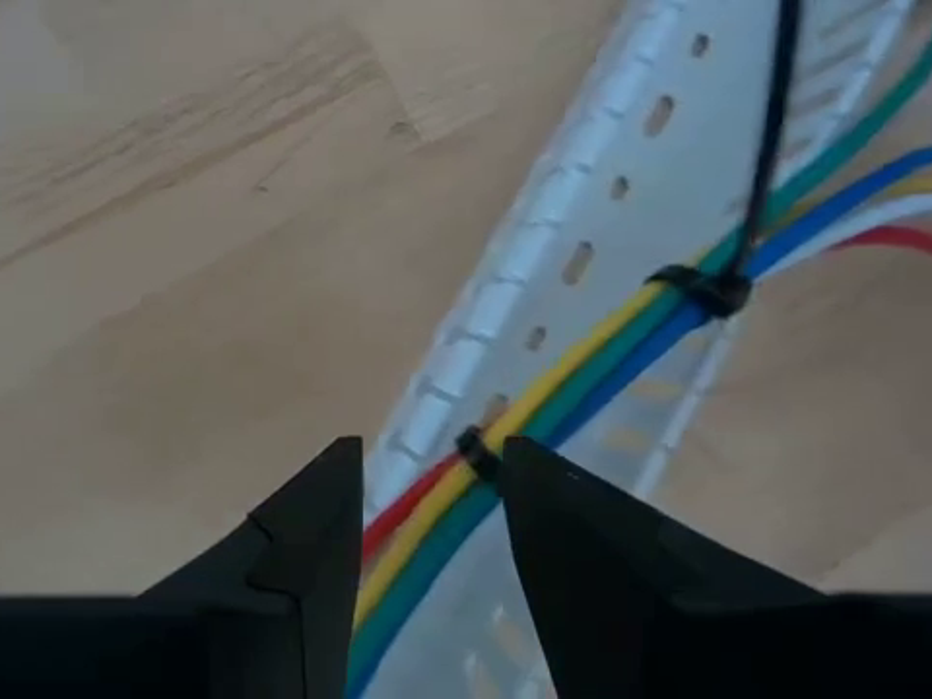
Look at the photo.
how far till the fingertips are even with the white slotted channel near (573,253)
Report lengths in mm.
About 79 mm along the axis.
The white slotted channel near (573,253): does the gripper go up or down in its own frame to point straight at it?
Move up.
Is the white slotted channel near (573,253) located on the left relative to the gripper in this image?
no
